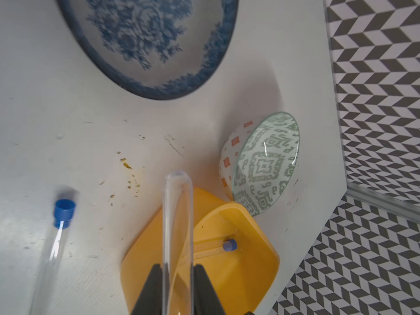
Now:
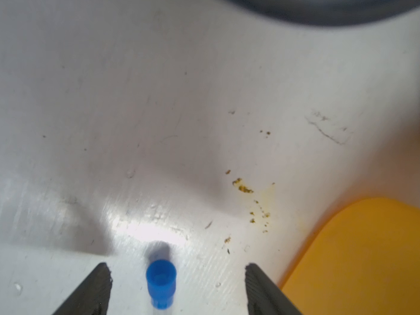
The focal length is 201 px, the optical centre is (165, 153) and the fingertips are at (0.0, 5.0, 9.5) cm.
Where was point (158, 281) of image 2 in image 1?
[63, 205]
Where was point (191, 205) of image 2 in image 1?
[92, 167]
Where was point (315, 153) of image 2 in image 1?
[167, 156]
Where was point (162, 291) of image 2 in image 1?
[63, 213]
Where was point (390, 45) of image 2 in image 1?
[203, 111]
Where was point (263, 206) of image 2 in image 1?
[136, 179]
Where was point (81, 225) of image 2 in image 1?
[22, 157]
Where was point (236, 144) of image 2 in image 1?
[125, 138]
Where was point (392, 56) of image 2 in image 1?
[205, 117]
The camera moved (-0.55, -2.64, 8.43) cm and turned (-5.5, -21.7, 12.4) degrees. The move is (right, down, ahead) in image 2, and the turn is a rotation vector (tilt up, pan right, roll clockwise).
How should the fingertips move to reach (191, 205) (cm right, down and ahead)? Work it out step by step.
Same point in image 1: (92, 167)
Lens distortion: small
With the camera's turn undone = (92, 167) rotated by (5.5, 21.7, -12.4) degrees = (173, 154)
Shift in y = 154 − 205 = -51 px
Pixels from centre = 154 − 153 = 1 px
Depth = (focal length × move down − pixels from centre × move ahead) / shift = (201 × (-2.64) − 1 × 8.43) / (-51) = (-530.64 − 8.43) / (-51) = -539.07 / (-51) = 10.6 cm
Right of the camera ≈ 1.4 cm
Down from the camera ≈ 2.5 cm
From the fingertips = (right, down, depth) − fingertips = (1.4, 2.5, 10.6) − (0.0, 5.0, 9.5) = (1.4, -2.5, 1.1) cm
Between the fingers? no
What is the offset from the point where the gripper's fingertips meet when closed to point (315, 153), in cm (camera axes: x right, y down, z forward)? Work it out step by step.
Same point in image 1: (167, 156)
Lens distortion: small
With the camera's turn undone = (167, 156) rotated by (5.5, 21.7, -12.4) degrees = (245, 127)
Shift in x = 245 − 315 = -70 px
Pixels from centre = 245 − 165 = 80 px
Depth = (focal length × move right − pixels from centre × move ahead) / shift = (201 × (-0.55) − 80 × 8.43) / (-70) = (-110.55 − 674.4) / (-70) = -784.95 / (-70) = 11.2 cm
Right of the camera = (x − centre x) × depth / focal length = (315 − 165) × 11.2 / 201 = 8.4 cm
Down from the camera = (y − centre y) × depth / focal length = (153 − 153) × 11.2 / 201 = 0.0 cm
From the fingertips = (right, down, depth) − fingertips = (8.4, 0.0, 11.2) − (0.0, 5.0, 9.5) = (8.4, -5.0, 1.7) cm
Between the fingers? no
